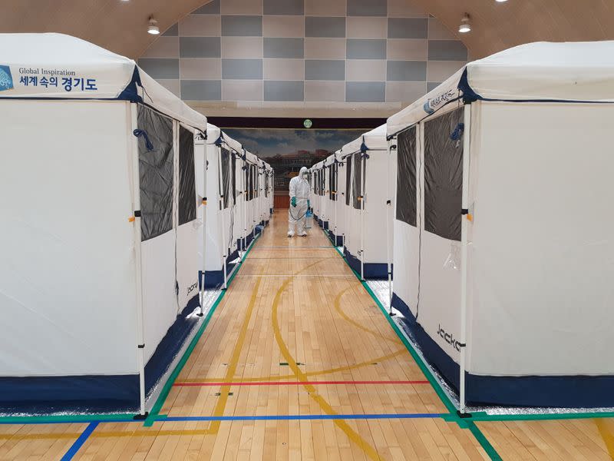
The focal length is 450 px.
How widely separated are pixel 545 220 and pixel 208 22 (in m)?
15.7

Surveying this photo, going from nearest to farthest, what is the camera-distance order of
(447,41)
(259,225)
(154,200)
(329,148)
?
(154,200) < (259,225) < (447,41) < (329,148)

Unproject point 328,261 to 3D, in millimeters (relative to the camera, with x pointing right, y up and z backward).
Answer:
(406, -578, -8281)

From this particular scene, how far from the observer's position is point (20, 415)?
9.29ft

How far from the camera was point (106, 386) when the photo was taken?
9.45ft

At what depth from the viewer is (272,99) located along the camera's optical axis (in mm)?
16359

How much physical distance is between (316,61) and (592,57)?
1449cm

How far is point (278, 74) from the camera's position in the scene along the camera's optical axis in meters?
16.2

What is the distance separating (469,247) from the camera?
2797 mm

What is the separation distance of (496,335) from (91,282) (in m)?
2.60

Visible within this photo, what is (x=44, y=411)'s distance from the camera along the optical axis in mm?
2875

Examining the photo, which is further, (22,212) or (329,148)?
(329,148)

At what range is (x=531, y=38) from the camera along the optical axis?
12.4 metres

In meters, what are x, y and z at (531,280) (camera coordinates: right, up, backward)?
(1.43, -0.32, -2.85)

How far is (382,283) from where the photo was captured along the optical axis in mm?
6422

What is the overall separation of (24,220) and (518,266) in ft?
10.1

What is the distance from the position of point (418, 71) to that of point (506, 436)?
51.7ft

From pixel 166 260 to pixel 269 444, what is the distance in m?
1.68

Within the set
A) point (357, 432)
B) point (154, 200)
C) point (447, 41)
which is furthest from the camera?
point (447, 41)

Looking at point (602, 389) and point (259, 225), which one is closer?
point (602, 389)

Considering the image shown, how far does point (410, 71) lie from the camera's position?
16.4m

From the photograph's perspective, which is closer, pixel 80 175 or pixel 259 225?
pixel 80 175

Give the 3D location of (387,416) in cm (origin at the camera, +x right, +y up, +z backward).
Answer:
(53, -121, -291)
